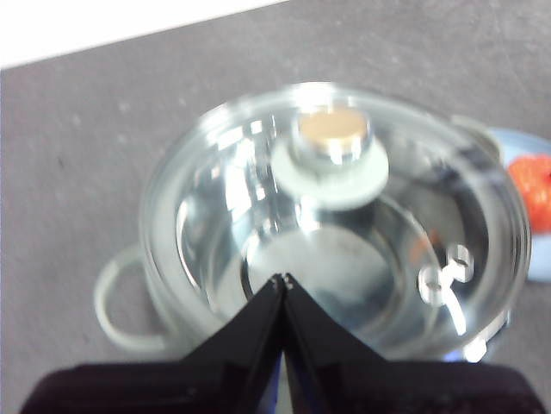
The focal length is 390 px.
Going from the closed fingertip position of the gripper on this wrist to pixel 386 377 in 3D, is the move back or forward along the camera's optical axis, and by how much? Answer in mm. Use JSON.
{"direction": "back", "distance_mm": 78}

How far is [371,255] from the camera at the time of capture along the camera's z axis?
1.201 feet

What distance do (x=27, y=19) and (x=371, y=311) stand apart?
25.66 inches

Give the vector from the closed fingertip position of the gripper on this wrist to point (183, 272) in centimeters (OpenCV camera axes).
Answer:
(-5.8, 1.2, 10.0)

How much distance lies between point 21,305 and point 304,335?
0.373m

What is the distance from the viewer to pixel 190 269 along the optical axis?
0.246 metres

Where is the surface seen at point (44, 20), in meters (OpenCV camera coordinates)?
(-0.368, -0.290, 0.606)

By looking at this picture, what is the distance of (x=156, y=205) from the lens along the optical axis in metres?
0.258

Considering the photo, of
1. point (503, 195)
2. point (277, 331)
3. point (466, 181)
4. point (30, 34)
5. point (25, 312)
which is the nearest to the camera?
point (277, 331)

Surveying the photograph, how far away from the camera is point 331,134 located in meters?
0.210

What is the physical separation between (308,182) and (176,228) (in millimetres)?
97

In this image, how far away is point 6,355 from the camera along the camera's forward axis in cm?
33.1

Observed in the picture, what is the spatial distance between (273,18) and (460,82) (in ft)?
1.158

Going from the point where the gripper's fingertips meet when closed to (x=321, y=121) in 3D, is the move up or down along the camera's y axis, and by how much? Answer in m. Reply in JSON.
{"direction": "up", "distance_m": 0.075}

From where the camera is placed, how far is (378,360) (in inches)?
3.02

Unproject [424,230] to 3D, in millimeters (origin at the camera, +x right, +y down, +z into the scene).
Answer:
(116, 19, 320)

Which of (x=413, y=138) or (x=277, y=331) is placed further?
(x=413, y=138)

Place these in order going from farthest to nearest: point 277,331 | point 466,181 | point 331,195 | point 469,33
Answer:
point 469,33 → point 466,181 → point 331,195 → point 277,331

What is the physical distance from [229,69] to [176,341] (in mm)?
488

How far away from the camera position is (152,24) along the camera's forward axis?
683 millimetres

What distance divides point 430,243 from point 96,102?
49.6 centimetres

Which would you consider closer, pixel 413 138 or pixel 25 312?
pixel 413 138

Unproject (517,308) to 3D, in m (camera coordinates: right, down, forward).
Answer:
(0.208, 0.089, 0.347)

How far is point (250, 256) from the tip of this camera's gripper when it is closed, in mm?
238

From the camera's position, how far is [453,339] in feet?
0.663

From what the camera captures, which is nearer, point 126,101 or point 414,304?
point 414,304

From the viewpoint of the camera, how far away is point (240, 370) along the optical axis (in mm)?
69
